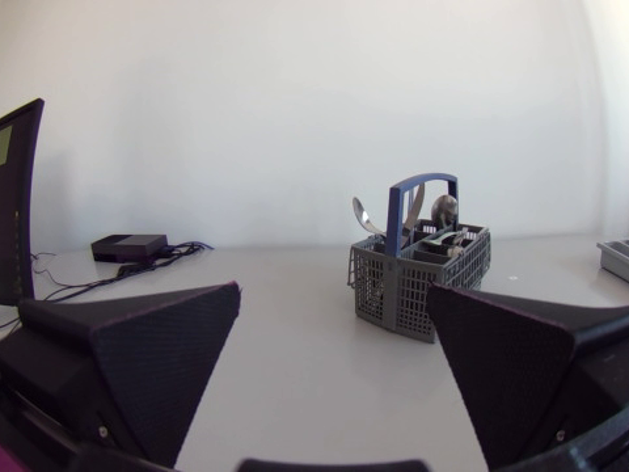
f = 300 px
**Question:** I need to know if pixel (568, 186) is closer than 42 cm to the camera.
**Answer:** Nope

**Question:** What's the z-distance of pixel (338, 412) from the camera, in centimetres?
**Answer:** Roughly 27.1 cm

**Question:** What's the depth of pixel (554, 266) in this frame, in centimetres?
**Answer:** Roughly 52.2 cm

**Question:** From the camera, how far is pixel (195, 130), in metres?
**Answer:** Roughly 0.766 m

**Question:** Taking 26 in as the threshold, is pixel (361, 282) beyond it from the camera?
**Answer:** Nope

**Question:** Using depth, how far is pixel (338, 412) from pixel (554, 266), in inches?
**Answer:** Roughly 23.5 in

